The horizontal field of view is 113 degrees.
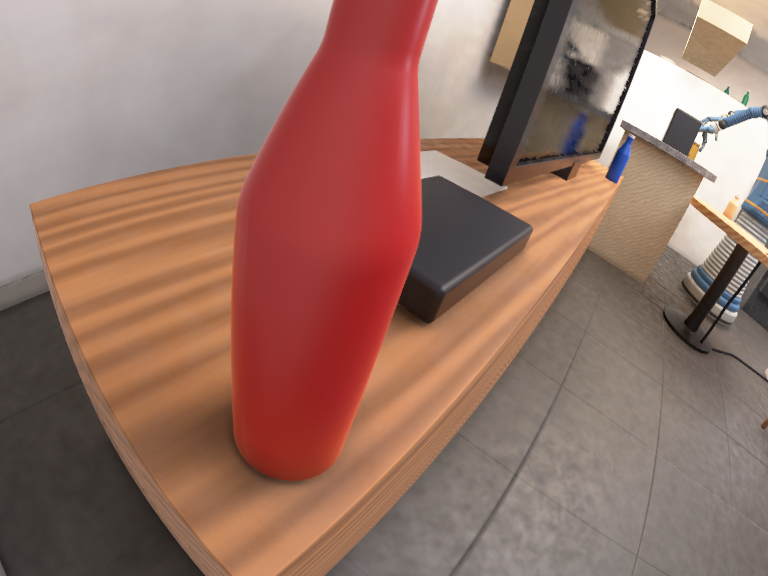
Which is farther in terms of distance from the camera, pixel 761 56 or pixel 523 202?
pixel 761 56

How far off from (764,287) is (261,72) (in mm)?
4658

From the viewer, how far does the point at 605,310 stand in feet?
6.184

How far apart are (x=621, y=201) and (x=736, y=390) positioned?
1482 millimetres

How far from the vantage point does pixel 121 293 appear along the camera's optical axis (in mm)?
317

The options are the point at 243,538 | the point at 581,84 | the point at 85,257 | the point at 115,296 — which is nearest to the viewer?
the point at 243,538

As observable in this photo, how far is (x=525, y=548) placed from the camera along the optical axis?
2.534ft

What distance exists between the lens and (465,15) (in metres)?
1.907

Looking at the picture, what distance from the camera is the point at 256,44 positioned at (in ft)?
3.730

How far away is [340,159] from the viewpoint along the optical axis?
121 millimetres

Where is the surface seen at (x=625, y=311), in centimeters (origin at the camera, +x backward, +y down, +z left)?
(-195.4, 13.5, -139.0)

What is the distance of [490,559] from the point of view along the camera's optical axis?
2.420 ft

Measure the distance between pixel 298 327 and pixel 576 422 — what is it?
1308 millimetres

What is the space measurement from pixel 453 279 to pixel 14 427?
1061mm

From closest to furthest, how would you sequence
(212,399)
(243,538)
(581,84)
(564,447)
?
(243,538) → (212,399) → (581,84) → (564,447)

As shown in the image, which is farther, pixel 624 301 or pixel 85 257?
pixel 624 301

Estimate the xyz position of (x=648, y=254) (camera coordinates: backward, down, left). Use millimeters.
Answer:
(-2299, -235, -1852)

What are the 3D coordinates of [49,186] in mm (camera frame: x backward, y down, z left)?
(-831, -301, 990)

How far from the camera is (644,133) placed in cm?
199.2

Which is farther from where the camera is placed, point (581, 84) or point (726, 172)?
point (726, 172)

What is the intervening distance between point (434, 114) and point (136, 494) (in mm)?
2426

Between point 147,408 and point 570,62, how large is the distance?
934mm

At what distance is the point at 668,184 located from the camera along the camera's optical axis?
2061 mm
